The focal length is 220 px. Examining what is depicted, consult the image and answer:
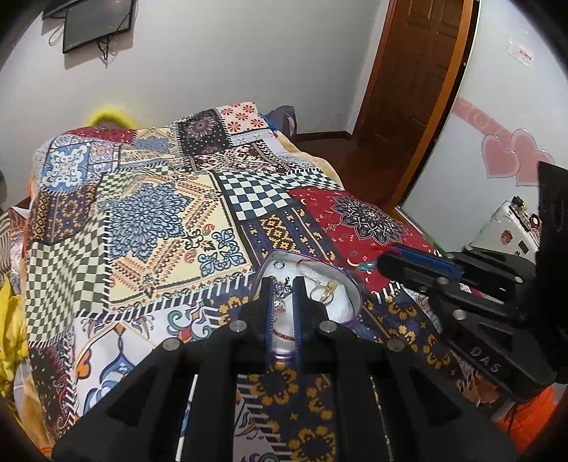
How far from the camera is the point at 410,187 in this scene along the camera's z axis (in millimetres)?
1072

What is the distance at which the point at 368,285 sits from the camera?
0.713 feet

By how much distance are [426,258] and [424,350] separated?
0.119m

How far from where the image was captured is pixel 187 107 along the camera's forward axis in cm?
106.9

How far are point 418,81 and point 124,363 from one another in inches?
79.13

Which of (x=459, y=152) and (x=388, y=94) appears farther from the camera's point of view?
(x=388, y=94)

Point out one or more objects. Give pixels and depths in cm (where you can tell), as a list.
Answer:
- wooden door (419, 71): 110.6 cm
- heart-shaped tin (350, 283): 18.6 cm
- gold ring (327, 290)
- silver crown pendant (282, 290): 18.9 cm
- patchwork bedspread (160, 220): 23.8 cm

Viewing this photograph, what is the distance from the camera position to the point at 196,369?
0.061 meters

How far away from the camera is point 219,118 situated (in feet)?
1.902

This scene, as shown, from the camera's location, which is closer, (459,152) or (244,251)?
(244,251)

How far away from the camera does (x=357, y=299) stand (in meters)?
0.176

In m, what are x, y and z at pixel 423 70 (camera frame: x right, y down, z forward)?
(1.062, -1.219, 1.072)

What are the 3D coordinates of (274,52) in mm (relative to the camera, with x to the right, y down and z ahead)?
(-63, -1160, 1078)

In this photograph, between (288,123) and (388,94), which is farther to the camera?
(388,94)

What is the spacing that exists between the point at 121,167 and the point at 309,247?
433mm

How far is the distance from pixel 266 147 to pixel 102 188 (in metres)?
0.427

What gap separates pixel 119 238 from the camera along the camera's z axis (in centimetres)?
21.6

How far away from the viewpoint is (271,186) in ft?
1.064
